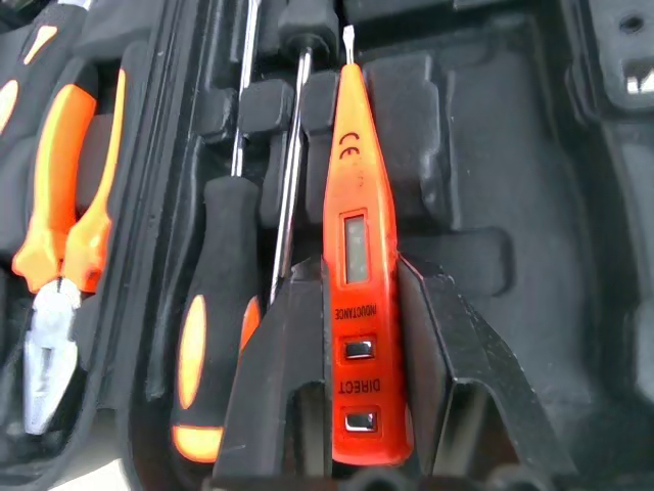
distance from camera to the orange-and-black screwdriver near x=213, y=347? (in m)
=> Roughly 0.110 metres.
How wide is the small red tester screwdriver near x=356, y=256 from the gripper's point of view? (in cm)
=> Roughly 1.8 centimetres.
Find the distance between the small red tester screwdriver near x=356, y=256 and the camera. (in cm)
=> Roughly 9.4 centimetres.
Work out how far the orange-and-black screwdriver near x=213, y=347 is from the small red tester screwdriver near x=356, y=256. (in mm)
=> Roughly 48 millimetres.
